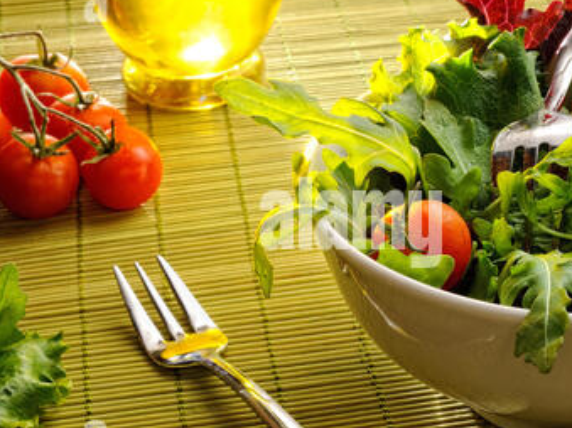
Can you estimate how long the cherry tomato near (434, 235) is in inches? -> 1.2 inches
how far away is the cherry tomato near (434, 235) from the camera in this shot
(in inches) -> 20.5 inches
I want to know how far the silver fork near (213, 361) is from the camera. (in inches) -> 23.0 inches
